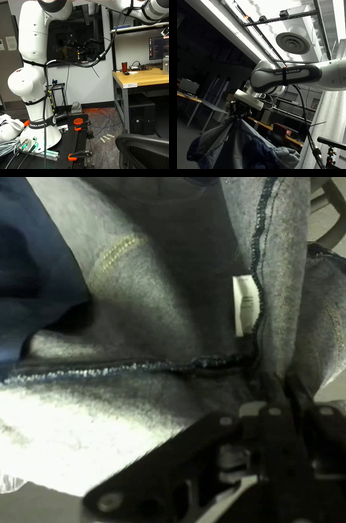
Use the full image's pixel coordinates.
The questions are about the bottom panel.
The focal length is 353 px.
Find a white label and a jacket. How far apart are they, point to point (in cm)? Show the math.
White label: at (246, 306), depth ~ 17.3 cm
Jacket: at (163, 302), depth ~ 18.1 cm
Offset in the image plane ~ 4.2 cm
Depth offset = 18.1 - 17.3 = 0.8 cm
Total distance = sqrt(offset in the image plane**2 + depth offset**2) = sqrt(4.2**2 + 0.8**2) = 4.3 cm
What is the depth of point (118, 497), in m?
0.086
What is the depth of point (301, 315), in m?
0.172
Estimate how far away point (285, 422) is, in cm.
11.9
